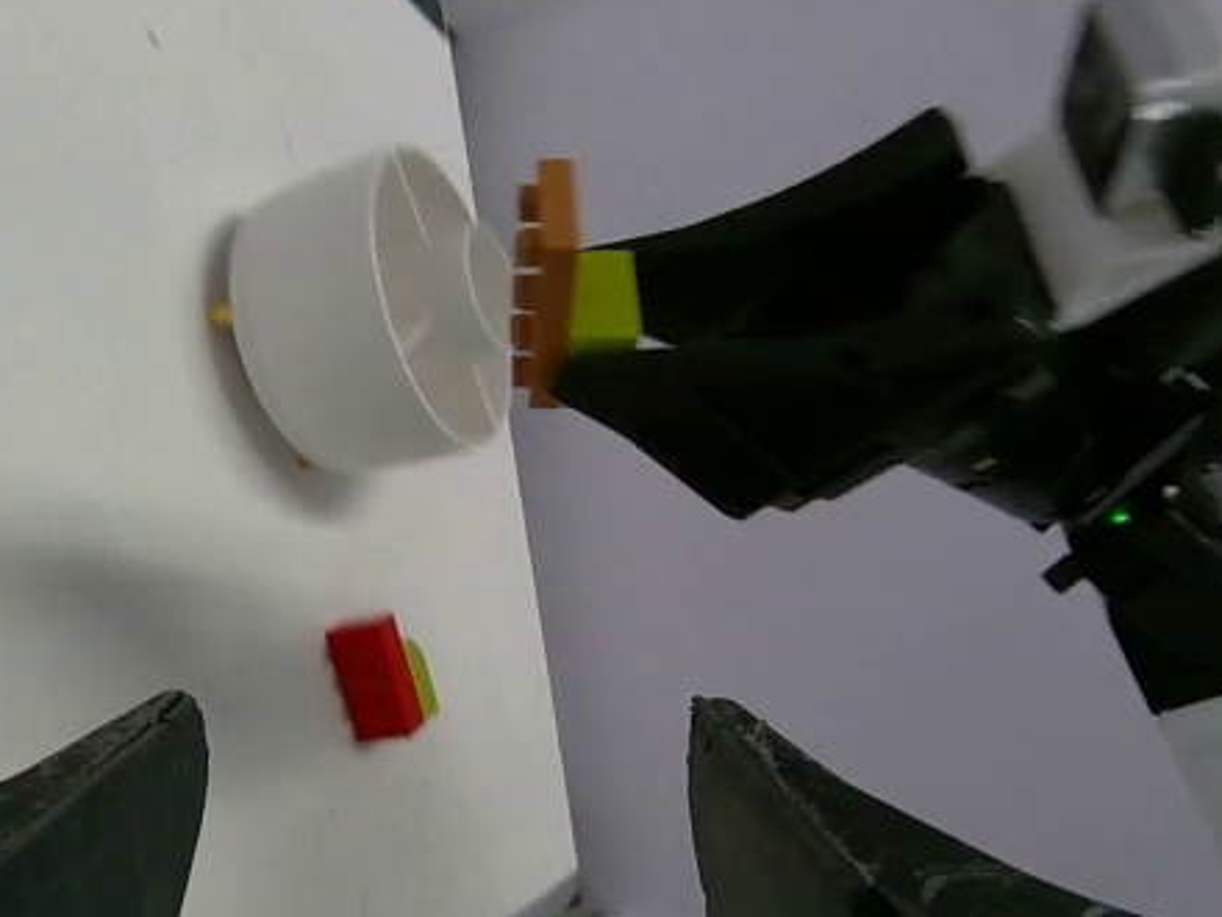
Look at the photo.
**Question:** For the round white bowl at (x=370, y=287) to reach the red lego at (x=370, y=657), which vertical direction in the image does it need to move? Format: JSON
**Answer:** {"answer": "down"}

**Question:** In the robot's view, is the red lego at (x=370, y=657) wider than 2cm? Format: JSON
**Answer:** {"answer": true}

